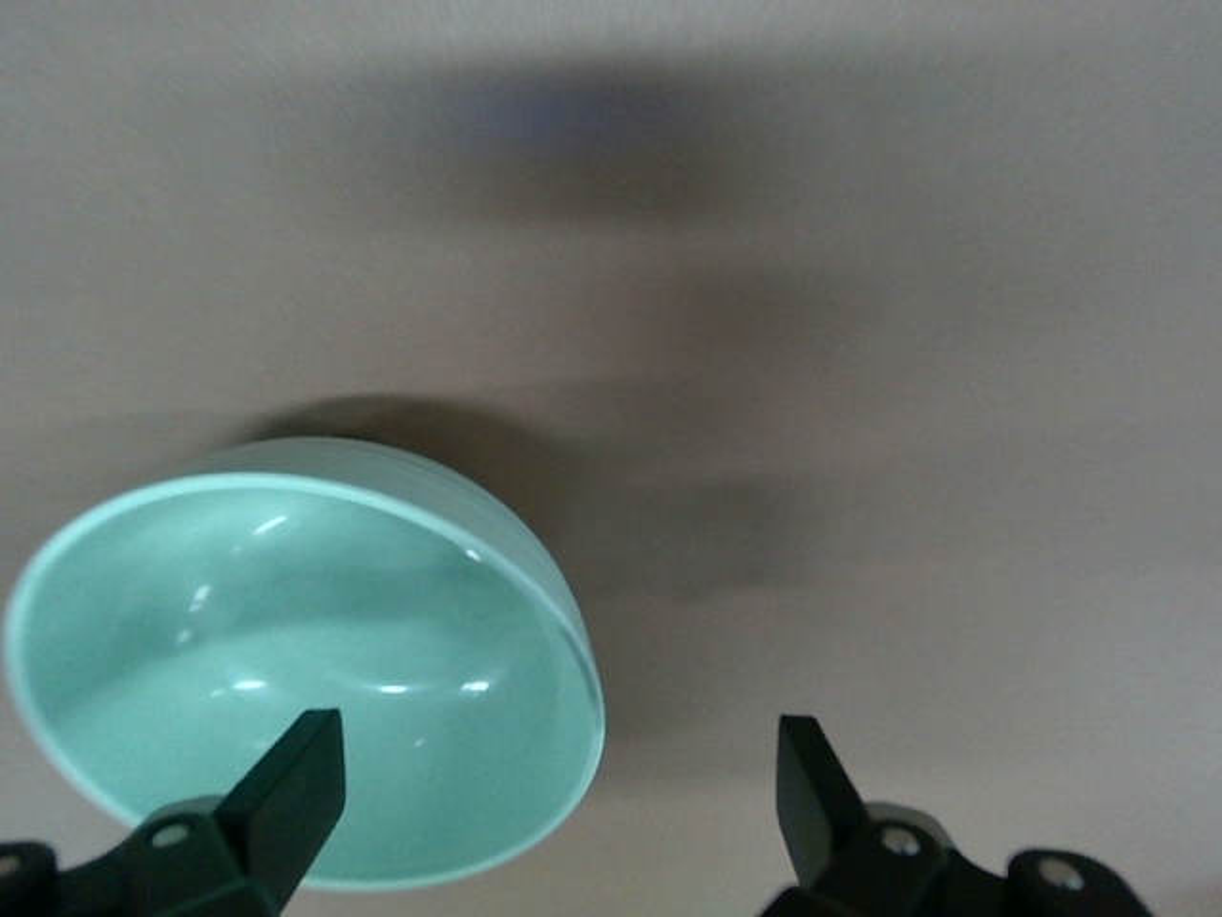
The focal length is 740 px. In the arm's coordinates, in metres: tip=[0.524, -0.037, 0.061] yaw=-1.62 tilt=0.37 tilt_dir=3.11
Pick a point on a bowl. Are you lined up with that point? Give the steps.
Bowl: at (287, 577)
Spot straight below the gripper: (575, 563)
Gap right in the image ≈ -0.082 m
Gap up in the image ≈ 0.002 m
Image right, in the arm's axes = (cos(yaw), sin(yaw)) = (cos(-1.62), sin(-1.62)) = (-0.049, -0.999)
Image up, in the arm's axes = (-sin(yaw), cos(yaw)) = (0.999, -0.049)
Move = gap right · image right + gap up · image up = -0.082 · (-0.049, -0.999) + 0.002 · (0.999, -0.049) = (0.006, 0.082) m
Goal = tip + move = (0.524, -0.037) + (0.006, 0.082) = (0.530, 0.045) m
Distance to move = √(0.006² + 0.082²) = 0.082 m
Lined up (within 0.02 m)? 0.082 ≥ 0.02, so no
